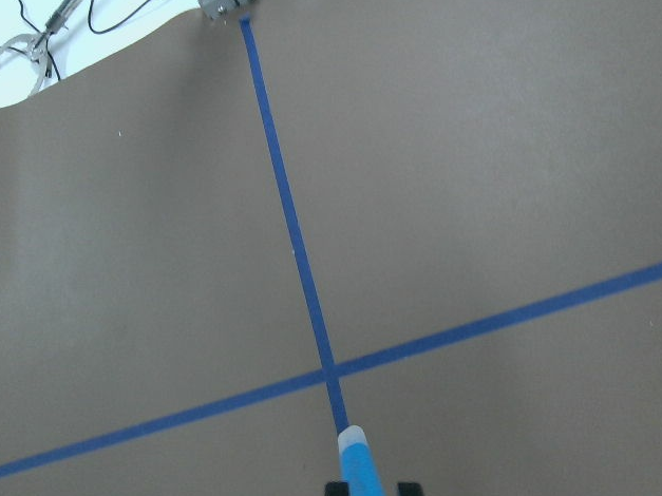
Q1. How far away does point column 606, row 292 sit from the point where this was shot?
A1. around 32.3 cm

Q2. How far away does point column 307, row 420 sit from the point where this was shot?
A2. around 36.0 cm

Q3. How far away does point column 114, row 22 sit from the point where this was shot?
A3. around 73.3 cm

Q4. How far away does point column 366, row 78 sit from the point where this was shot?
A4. around 43.2 cm

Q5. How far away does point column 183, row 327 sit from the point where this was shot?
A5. around 41.6 cm

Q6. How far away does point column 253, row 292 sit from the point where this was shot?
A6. around 40.5 cm

